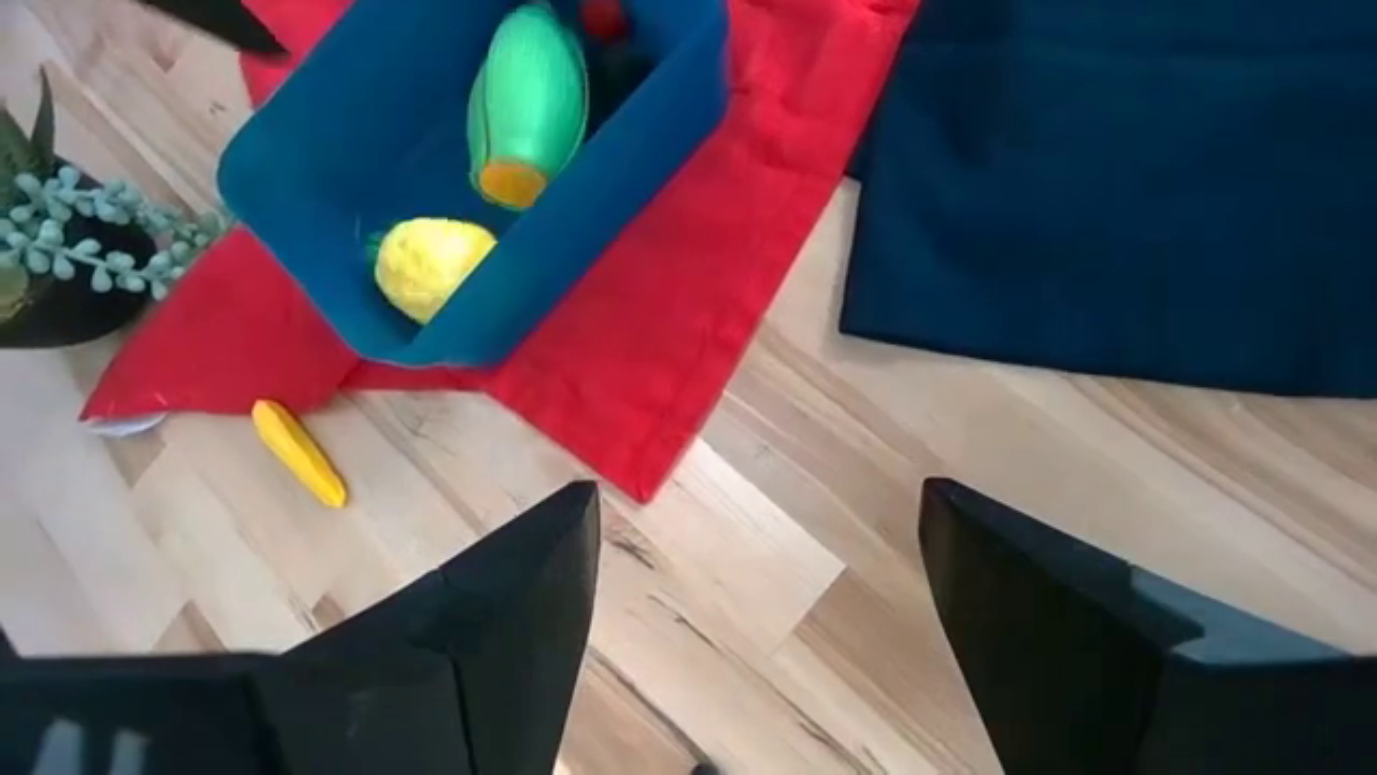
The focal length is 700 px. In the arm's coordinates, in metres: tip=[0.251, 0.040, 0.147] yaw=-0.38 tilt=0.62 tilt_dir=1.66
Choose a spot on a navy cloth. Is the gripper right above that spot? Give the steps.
Navy cloth: pixel (1115, 164)
Spot straight below the gripper: (865, 516)
Gap right in the picture ~ 0.093 m
Gap up in the picture ~ 0.125 m
Picture right, in the arm's axes = (cos(yaw), sin(yaw)) = (cos(-0.38), sin(-0.38)) = (0.929, -0.371)
Picture up, in the arm's axes = (-sin(yaw), cos(yaw)) = (0.371, 0.929)
Move = gap right * picture right + gap up * picture up = 0.093 * (0.929, -0.371) + 0.125 * (0.371, 0.929) = (0.133, 0.082) m
New position = tip + move = (0.251, 0.040) + (0.133, 0.082) = (0.384, 0.122) m
Length of the move = sqrt(0.133**2 + 0.082**2) = 0.156 m
Lined up (within 0.02 m)? 0.156 >= 0.02, so no
